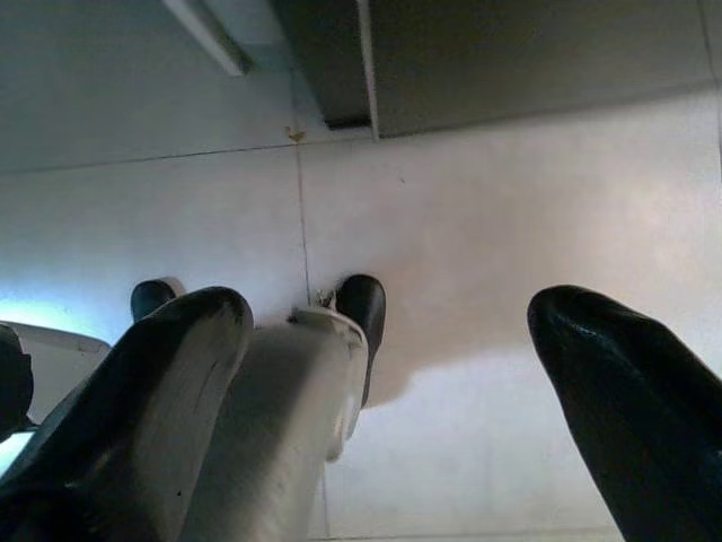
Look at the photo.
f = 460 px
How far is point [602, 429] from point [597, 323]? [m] 0.018
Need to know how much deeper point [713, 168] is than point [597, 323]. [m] 0.511
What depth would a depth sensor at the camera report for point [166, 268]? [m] 0.663
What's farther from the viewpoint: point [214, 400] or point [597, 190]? point [597, 190]
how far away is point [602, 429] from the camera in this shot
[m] 0.077
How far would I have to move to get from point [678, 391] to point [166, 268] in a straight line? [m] 0.682
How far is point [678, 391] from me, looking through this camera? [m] 0.062
